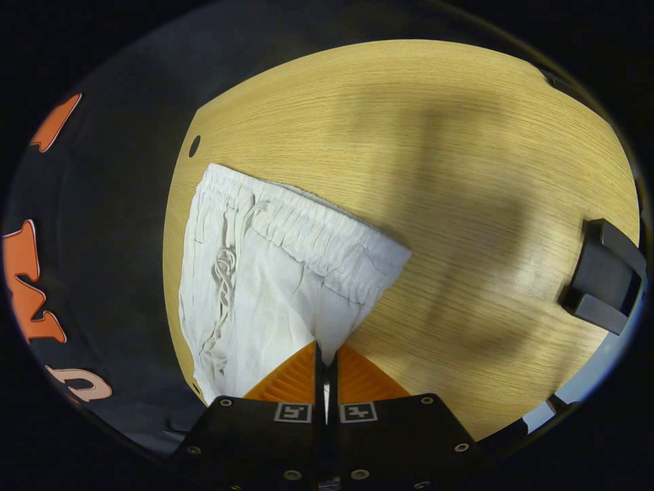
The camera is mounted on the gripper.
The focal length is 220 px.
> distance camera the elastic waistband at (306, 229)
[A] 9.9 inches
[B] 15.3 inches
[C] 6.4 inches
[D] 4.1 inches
C
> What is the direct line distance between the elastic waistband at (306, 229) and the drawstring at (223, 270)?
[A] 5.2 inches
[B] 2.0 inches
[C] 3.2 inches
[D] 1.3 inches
A
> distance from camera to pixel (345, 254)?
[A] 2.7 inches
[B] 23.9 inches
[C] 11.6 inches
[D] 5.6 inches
D
